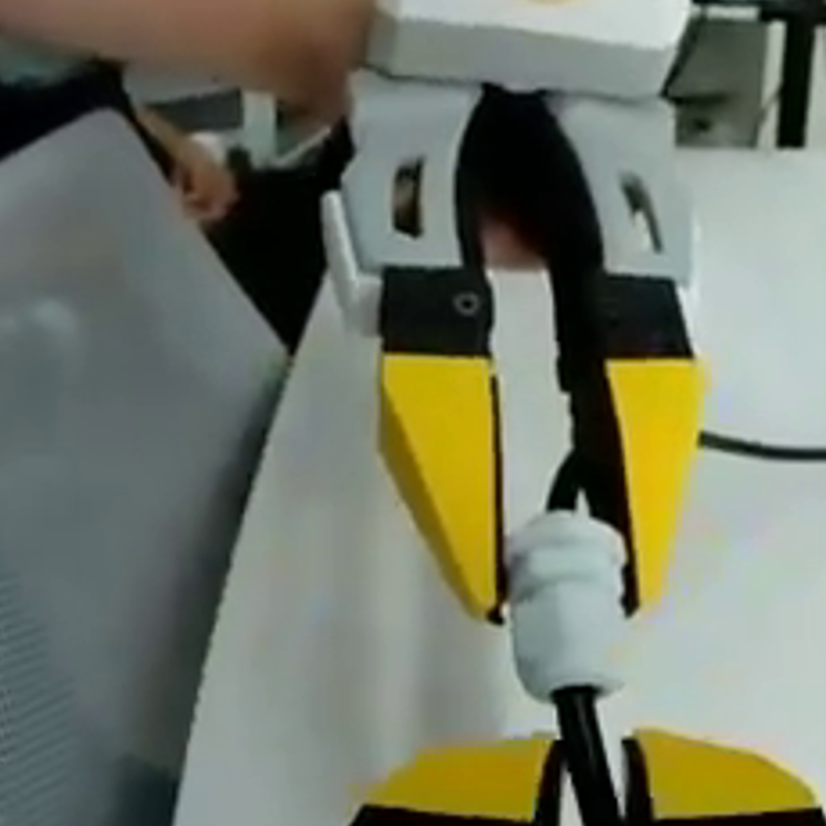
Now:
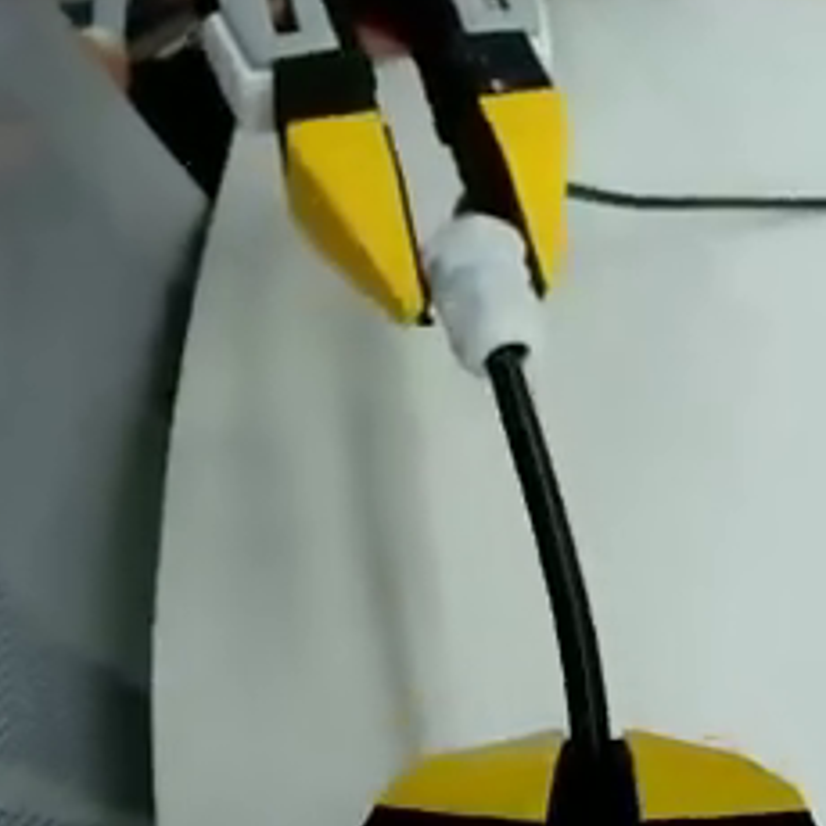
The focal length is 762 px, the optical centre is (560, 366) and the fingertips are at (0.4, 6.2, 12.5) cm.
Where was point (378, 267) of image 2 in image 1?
[455, 555]
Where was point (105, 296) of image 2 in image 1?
[177, 427]
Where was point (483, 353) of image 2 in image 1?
[552, 685]
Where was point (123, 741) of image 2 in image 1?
out of view
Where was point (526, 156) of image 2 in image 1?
[647, 441]
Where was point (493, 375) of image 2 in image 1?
[560, 705]
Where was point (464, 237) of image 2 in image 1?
[558, 534]
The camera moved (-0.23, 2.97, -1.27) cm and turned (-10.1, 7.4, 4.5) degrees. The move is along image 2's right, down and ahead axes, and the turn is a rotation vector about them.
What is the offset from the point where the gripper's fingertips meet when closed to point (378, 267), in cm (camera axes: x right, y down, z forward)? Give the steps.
Same point in image 1: (455, 555)
Lens distortion: small
Without the rotation = (455, 555) rotated by (10.1, -7.4, -4.5) degrees = (367, 431)
Parallax in y = 431 − 267 = 164 px
Pixels from centre = 431 − 366 = 65 px
Depth = (focal length × move down − pixels from centre × move ahead) ÷ parallax = (762 × 2.97 − 65 × (-1.27)) ÷ 164 = (2263.14 − (-82.55)) ÷ 164 = 2345.69 ÷ 164 = 14.3 cm
Right of the camera = (x − centre x) × depth ÷ focal length = (378 − 560) × 14.3 ÷ 762 = -3.4 cm
Down from the camera = (y − centre y) × depth ÷ focal length = (267 − 366) × 14.3 ÷ 762 = -1.9 cm
Offset = (right, down, depth) − fingertips = (-3.4, -1.9, 14.3) − (0.4, 6.2, 12.5) = (-3.8, -8.1, 1.8) cm
Between the fingers? no
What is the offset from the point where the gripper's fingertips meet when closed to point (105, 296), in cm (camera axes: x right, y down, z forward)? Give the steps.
Same point in image 1: (177, 427)
Lens distortion: too large to triangulate
Depth ≈ 28.2 cm
Right of the camera ≈ -19.3 cm
Down from the camera ≈ -3.0 cm
Offset = (right, down, depth) − fingertips = (-19.3, -3.0, 28.2) − (0.4, 6.2, 12.5) = (-19.7, -9.2, 15.7) cm
Between the fingers? no
